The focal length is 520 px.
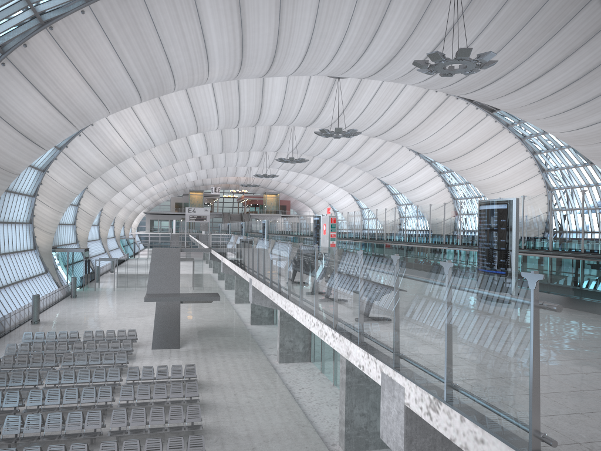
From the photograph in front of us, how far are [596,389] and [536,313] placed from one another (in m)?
1.96

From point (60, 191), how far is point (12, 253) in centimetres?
799

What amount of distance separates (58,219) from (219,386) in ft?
107

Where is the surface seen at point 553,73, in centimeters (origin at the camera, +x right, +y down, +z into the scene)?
(1602, -960, 3292)

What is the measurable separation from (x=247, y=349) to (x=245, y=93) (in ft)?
82.0

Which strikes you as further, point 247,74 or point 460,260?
point 247,74

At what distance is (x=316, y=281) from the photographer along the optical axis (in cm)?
760

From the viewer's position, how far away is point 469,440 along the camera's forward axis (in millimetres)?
3608

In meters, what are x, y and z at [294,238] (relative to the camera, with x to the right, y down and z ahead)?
(-0.33, 0.75, 30.79)

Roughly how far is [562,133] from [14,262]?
42.2m

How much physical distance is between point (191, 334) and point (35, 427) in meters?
16.0

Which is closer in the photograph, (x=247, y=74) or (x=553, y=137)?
(x=247, y=74)

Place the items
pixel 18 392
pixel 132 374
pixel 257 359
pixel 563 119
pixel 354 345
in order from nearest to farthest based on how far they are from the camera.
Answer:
pixel 354 345 < pixel 18 392 < pixel 132 374 < pixel 257 359 < pixel 563 119

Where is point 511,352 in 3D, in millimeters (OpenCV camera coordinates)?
(1275, 764, 3145)

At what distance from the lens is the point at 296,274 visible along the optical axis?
8.94 m

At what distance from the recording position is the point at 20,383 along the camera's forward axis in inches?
746

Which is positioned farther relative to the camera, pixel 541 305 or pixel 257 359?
pixel 257 359

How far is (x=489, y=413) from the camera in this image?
3352 mm

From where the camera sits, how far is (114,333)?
1065 inches

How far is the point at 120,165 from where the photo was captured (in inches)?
2406

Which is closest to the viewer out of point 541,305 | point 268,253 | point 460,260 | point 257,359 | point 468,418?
point 541,305

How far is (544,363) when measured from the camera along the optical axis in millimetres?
5163

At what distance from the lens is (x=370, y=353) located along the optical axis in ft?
17.8
